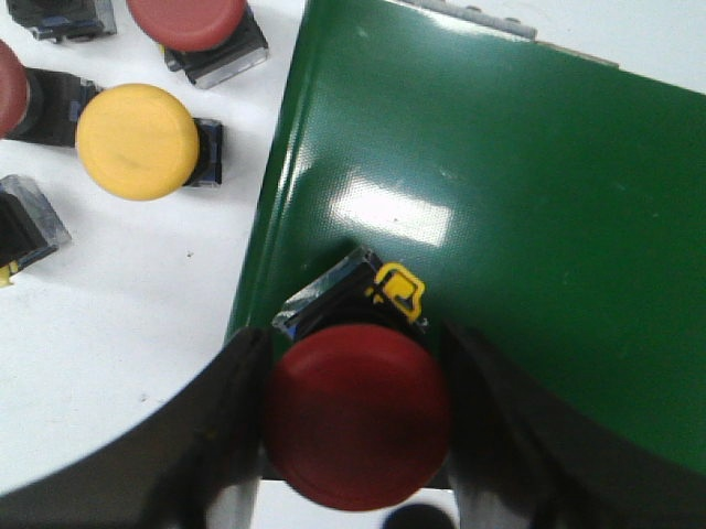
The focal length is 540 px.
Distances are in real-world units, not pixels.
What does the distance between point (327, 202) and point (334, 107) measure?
3.2 cm

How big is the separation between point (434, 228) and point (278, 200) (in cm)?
5.6

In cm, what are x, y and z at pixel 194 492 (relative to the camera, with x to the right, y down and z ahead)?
(-1.7, 2.7, 6.0)

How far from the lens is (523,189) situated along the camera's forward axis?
7.64 inches

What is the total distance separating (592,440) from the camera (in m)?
0.07

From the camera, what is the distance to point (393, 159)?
0.19m

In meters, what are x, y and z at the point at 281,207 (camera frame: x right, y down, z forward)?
(-0.025, -0.012, 0.189)

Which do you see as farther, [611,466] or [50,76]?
[50,76]

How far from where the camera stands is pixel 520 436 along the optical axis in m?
0.07

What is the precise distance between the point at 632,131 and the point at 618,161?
0.01 meters

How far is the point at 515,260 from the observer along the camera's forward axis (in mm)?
197

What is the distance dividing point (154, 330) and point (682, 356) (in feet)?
0.73

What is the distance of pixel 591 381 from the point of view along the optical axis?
0.20 metres

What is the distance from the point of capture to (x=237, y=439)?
0.07 m

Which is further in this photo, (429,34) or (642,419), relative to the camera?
(642,419)

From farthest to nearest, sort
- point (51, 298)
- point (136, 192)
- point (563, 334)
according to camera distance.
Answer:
1. point (51, 298)
2. point (563, 334)
3. point (136, 192)

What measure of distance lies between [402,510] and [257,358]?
0.22 metres

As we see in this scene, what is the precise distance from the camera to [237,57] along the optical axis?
0.22 m

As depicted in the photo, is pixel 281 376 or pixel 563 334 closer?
pixel 281 376

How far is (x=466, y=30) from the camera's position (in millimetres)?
186

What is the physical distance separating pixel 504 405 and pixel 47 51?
249 mm

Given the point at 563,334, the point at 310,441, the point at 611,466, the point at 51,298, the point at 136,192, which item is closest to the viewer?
the point at 611,466

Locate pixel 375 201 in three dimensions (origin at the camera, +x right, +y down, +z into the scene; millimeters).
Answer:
(8, -14, 190)
